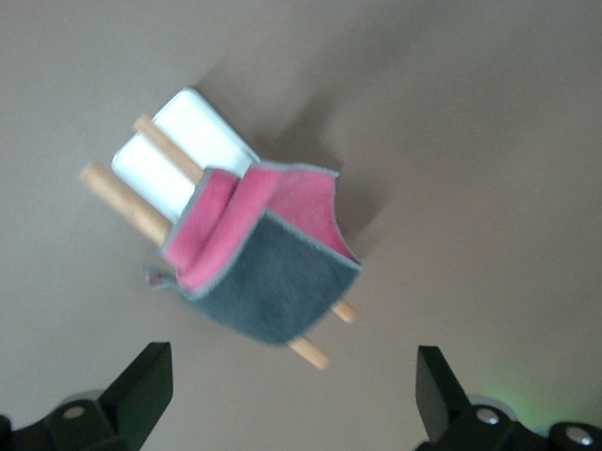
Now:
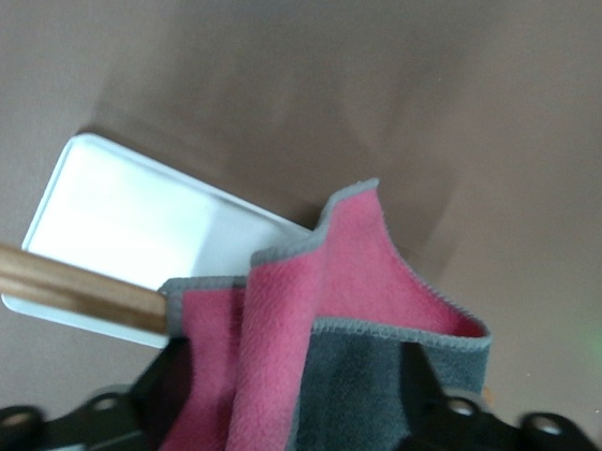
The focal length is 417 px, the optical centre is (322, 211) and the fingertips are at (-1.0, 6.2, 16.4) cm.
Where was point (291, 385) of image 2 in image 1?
[249, 224]
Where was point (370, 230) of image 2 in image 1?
[321, 196]
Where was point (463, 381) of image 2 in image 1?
[334, 278]
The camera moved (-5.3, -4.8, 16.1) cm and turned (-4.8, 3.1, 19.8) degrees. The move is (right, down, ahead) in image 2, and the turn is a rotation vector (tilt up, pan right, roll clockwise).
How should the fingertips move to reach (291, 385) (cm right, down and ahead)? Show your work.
Same point in image 1: (249, 224)
Lens distortion: small
Corrected for the turn = (249, 224) rotated by (4.8, -3.1, -19.8) degrees = (229, 218)
Shift in y = 218 - 385 = -167 px
Pixels from centre = 218 - 211 = 7 px
Depth = (focal length * move down - pixels from centre * move ahead) / shift = (417 * (-4.8) - 7 * 16.1) / (-167) = (-2001.6 - 112.7) / (-167) = -2114.3 / (-167) = 12.7 cm
Right of the camera = (x - centre x) * depth / focal length = (291 - 322) * 12.7 / 417 = -0.9 cm
Down from the camera = (y - centre y) * depth / focal length = (385 - 211) * 12.7 / 417 = 5.3 cm
From the fingertips = (right, down, depth) - fingertips = (-0.9, 5.3, 12.7) - (-1.0, 6.2, 16.4) = (0.1, -0.9, -3.7) cm
Between the fingers? maybe
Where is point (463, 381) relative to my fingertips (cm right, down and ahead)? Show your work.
Same point in image 1: (334, 278)
Lens distortion: small
Corrected for the turn = (334, 278) rotated by (4.8, -3.1, -19.8) degrees = (328, 239)
Shift in y = 239 - 381 = -142 px
Pixels from centre = 239 - 211 = 28 px
Depth = (focal length * move down - pixels from centre * move ahead) / shift = (417 * (-4.8) - 28 * 16.1) / (-142) = (-2001.6 - 450.8) / (-142) = -2452.4 / (-142) = 17.3 cm
Right of the camera = (x - centre x) * depth / focal length = (463 - 322) * 17.3 / 417 = 5.8 cm
Down from the camera = (y - centre y) * depth / focal length = (381 - 211) * 17.3 / 417 = 7.1 cm
From the fingertips = (right, down, depth) - fingertips = (5.8, 7.1, 17.3) - (-1.0, 6.2, 16.4) = (6.8, 0.9, 0.9) cm
Between the fingers? no
